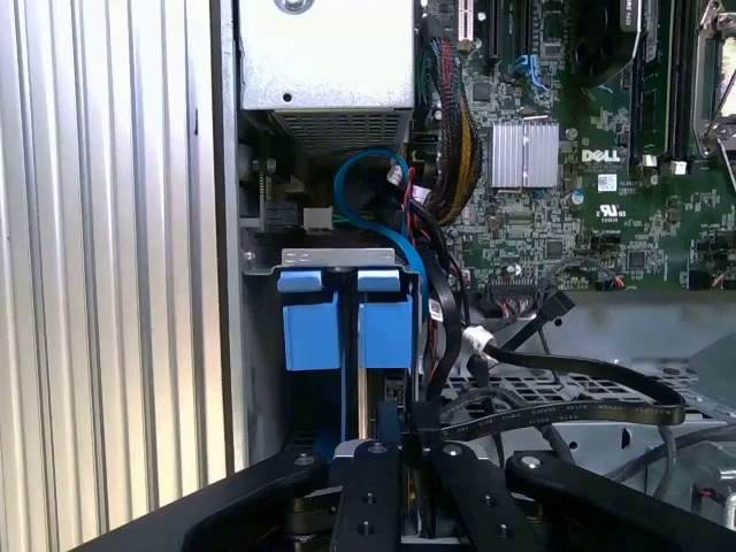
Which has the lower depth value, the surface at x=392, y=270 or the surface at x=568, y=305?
surface at x=392, y=270

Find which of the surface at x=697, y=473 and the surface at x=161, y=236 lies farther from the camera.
surface at x=161, y=236

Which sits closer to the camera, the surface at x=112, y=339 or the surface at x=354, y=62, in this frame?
surface at x=354, y=62

